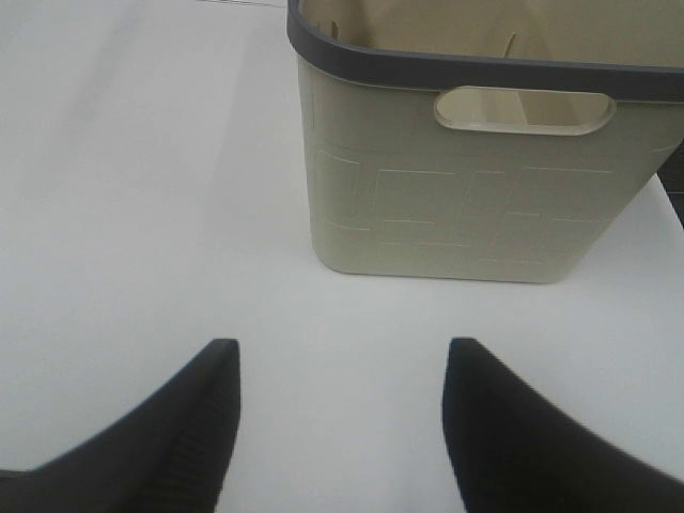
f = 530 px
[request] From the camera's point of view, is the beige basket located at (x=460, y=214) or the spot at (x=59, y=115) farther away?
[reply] the spot at (x=59, y=115)
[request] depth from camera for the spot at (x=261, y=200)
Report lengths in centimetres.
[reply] 48.0cm
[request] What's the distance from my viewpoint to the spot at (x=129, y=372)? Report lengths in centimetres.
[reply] 37.5cm
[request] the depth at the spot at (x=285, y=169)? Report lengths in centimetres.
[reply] 50.6cm
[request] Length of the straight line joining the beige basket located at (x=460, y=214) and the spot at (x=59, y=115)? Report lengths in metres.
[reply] 0.414m
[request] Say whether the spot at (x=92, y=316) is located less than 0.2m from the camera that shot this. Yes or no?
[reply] no
